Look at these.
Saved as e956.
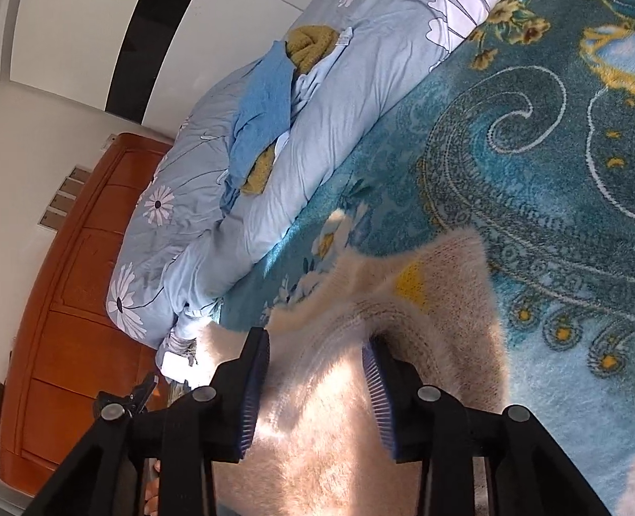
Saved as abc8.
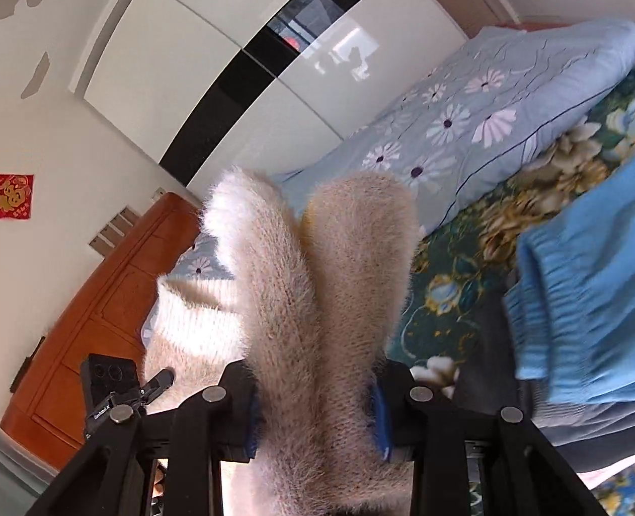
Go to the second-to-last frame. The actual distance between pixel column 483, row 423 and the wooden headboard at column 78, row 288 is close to one hundred twenty-two centimetres.
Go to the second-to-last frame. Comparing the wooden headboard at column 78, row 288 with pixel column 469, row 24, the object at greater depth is the wooden headboard at column 78, row 288.
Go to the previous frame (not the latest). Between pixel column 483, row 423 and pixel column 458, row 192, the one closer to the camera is pixel column 483, row 423.
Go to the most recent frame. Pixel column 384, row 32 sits one hundred thirty-eight centimetres from the camera.
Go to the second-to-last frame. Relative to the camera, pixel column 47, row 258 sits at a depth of eighty-eight centimetres.
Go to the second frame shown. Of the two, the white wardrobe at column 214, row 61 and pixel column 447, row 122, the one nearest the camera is pixel column 447, row 122.
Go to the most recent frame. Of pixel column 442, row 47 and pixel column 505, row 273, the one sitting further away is pixel column 442, row 47.
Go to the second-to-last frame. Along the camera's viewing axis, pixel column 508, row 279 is fifteen centimetres out.
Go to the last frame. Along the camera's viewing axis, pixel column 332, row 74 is one hundred fifty-seven centimetres out.
